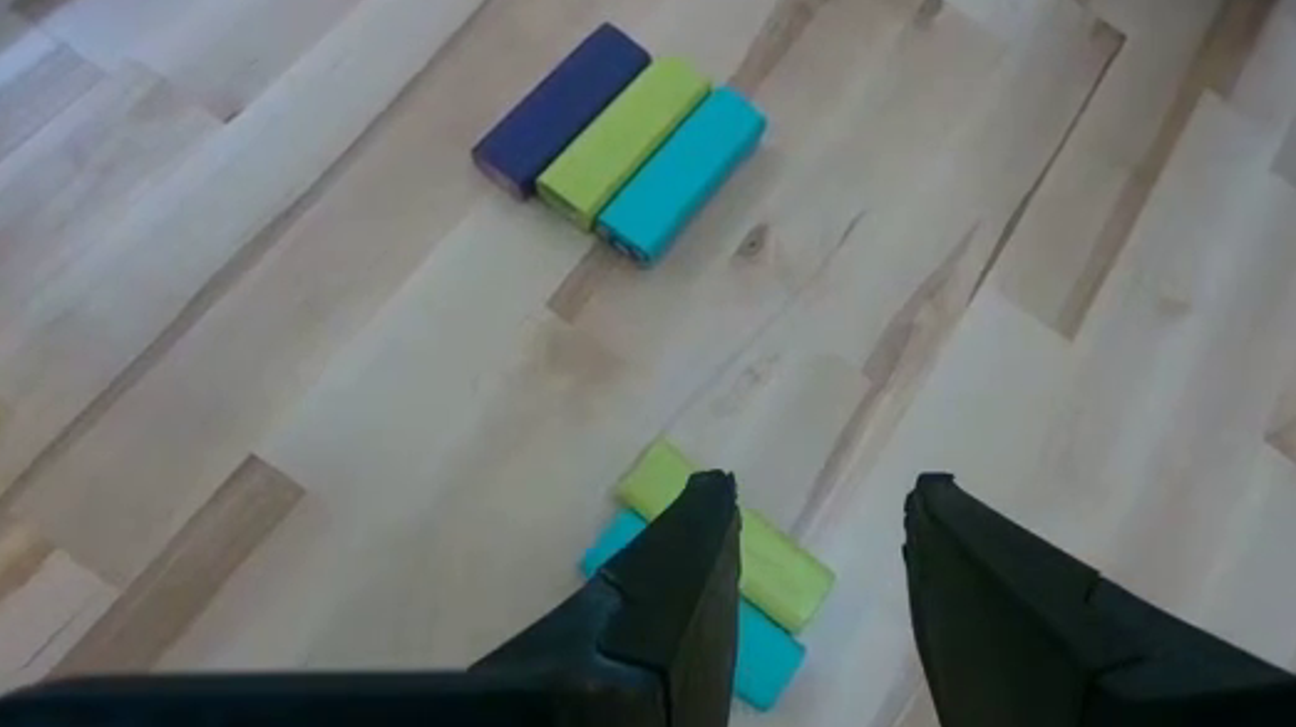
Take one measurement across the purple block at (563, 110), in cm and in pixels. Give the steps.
Real size: about 2.4 cm
Endpoints: (537, 87), (583, 128)
Size in the image = sqrt((583 - 537)^2 + (128 - 87)^2) = 62 px
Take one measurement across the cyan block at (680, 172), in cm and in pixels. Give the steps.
Real size: about 2.6 cm
Endpoints: (657, 152), (709, 198)
Size in the image = sqrt((709 - 657)^2 + (198 - 152)^2) = 69 px
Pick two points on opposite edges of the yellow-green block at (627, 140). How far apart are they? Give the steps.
Real size: about 2.4 cm
Endpoints: (598, 115), (647, 158)
Size in the image = sqrt((647 - 598)^2 + (158 - 115)^2) = 65 px
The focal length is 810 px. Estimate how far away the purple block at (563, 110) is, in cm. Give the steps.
Distance from the camera = focal length * real size / size in the image = 810 * 2.4 / 62 = 31.4 cm
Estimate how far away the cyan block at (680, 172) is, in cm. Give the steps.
Distance from the camera = focal length * real size / size in the image = 810 * 2.6 / 69 = 30.5 cm
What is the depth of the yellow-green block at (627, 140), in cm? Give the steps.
Distance from the camera = focal length * real size / size in the image = 810 * 2.4 / 65 = 29.9 cm
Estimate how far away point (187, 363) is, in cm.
26.4
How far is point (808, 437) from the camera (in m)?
0.29
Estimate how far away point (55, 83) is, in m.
0.28
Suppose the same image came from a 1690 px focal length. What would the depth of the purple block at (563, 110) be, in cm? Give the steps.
Distance from the camera = focal length * real size / size in the image = 1690 * 2.4 / 62 = 65.4 cm
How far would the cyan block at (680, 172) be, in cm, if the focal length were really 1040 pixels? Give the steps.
Distance from the camera = focal length * real size / size in the image = 1040 * 2.6 / 69 = 39.2 cm
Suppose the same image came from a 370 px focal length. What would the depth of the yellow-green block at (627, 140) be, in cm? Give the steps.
Distance from the camera = focal length * real size / size in the image = 370 * 2.4 / 65 = 13.7 cm
